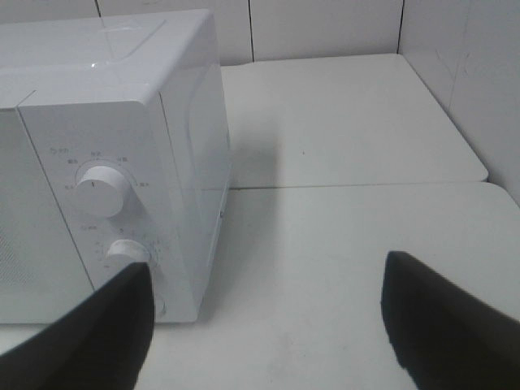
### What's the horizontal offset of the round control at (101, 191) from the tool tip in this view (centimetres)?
11.2 cm left

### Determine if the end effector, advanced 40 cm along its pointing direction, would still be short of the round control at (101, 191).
No

